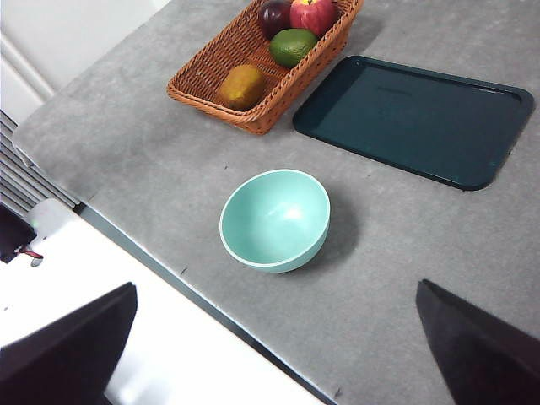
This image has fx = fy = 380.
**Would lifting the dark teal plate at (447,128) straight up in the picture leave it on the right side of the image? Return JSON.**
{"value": "yes"}

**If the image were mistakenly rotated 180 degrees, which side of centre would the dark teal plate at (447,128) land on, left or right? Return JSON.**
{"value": "left"}

